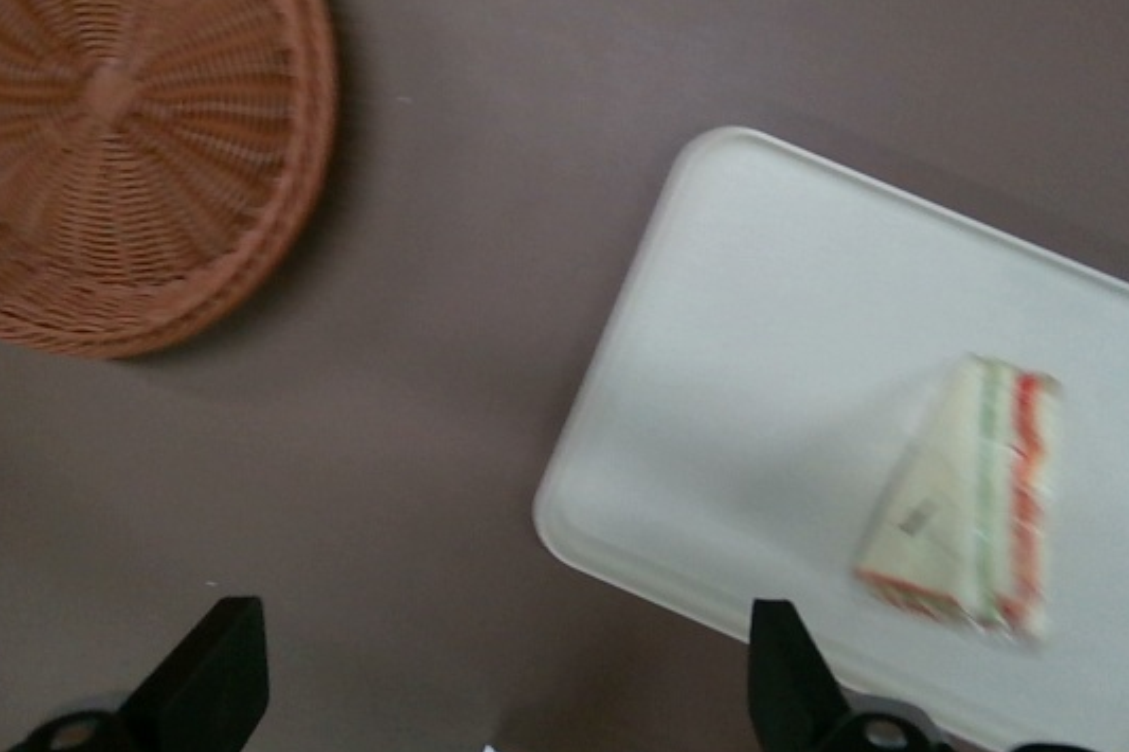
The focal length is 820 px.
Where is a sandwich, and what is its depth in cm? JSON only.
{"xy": [971, 496], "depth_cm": 44.9}
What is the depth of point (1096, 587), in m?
0.45
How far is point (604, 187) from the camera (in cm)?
45.3
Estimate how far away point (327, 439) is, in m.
0.50
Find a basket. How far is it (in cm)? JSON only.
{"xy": [94, 68], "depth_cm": 46.7}
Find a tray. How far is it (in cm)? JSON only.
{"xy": [763, 359], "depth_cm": 45.4}
